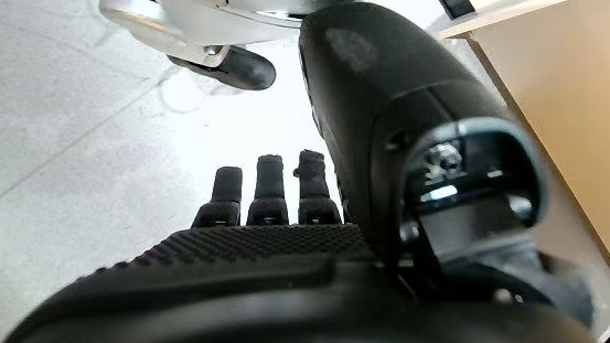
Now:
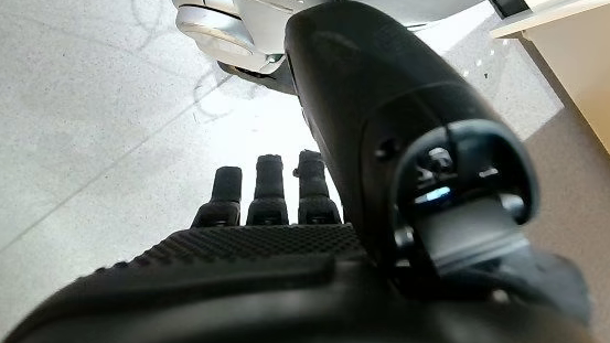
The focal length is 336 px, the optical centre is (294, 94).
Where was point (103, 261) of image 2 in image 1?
[40, 264]
